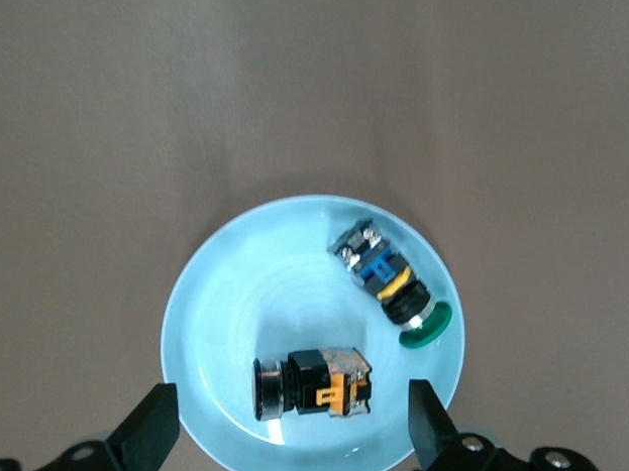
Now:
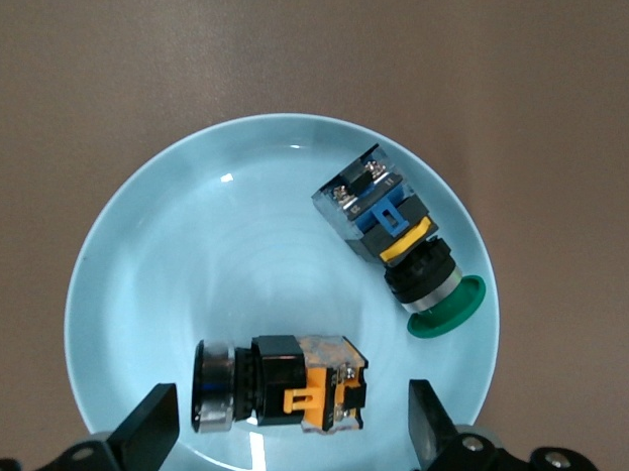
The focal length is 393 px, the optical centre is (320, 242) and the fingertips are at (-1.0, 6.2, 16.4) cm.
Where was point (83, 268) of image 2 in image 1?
[169, 313]
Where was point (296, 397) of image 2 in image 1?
[324, 394]
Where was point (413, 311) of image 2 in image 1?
[402, 330]
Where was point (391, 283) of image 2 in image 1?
[386, 311]
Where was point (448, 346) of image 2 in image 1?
[429, 353]
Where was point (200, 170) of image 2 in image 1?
[247, 236]
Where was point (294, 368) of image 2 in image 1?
[322, 375]
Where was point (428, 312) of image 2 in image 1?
[412, 330]
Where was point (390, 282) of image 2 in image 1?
[385, 310]
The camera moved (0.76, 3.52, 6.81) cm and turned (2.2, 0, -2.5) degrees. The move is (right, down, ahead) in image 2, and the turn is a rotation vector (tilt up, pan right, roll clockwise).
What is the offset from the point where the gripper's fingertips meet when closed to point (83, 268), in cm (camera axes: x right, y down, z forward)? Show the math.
Match in image 1: (169, 313)
Lens distortion: small
With the camera's turn undone = (169, 313) rotated by (-2.2, 0, 2.5) degrees = (165, 322)
Disparity in x = 165 - 83 = 82 px
Pixels from centre = 165 - 320 = -155 px
Depth = (focal length * move right - pixels from centre * move ahead) / disparity = (393 * 0.76 - (-155) * 6.81) / 82 = (298.68 - (-1055.55)) / 82 = 1354.23 / 82 = 16.5 cm
Right of the camera = (x - centre x) * depth / focal length = (83 - 320) * 16.5 / 393 = -10.0 cm
Down from the camera = (y - centre y) * depth / focal length = (268 - 242) * 16.5 / 393 = 1.1 cm
From the fingertips = (right, down, depth) - fingertips = (-10.0, 1.1, 16.5) - (-1.0, 6.2, 16.4) = (-9.0, -5.1, 0.1) cm
If I closed now, would that point be between the fingertips? no
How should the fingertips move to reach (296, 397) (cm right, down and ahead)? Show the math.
Match in image 1: (324, 394)
Lens distortion: small
With the camera's turn undone = (324, 394) rotated by (-2.2, 0, 2.5) degrees = (317, 412)
Disparity in x = 317 - 296 = 21 px
Pixels from centre = 317 - 320 = -3 px
Depth = (focal length * move right - pixels from centre * move ahead) / disparity = (393 * 0.76 - (-3) * 6.81) / 21 = (298.68 - (-20.43)) / 21 = 319.11 / 21 = 15.2 cm
Right of the camera = (x - centre x) * depth / focal length = (296 - 320) * 15.2 / 393 = -0.9 cm
Down from the camera = (y - centre y) * depth / focal length = (397 - 242) * 15.2 / 393 = 6.0 cm
From the fingertips = (right, down, depth) - fingertips = (-0.9, 6.0, 15.2) - (-1.0, 6.2, 16.4) = (0.1, -0.2, -1.2) cm
If I closed now, would that point be between the fingertips? yes
